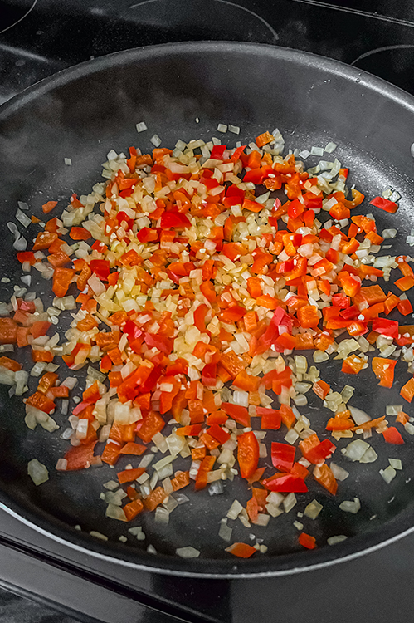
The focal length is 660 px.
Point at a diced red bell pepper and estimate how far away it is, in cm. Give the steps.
Location: (247, 453)
Edges: (247, 478), (249, 431)
Span in the image = √((249 − 247)² + (478 − 431)²) = 47 px
Physical span ≈ 2.6 cm
Distance = focal length × physical span ÷ span in the image = 660 × 2.6 ÷ 47 = 36.5 cm
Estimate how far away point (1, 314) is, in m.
0.415
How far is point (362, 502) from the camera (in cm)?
36.3
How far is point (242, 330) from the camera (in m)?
0.408
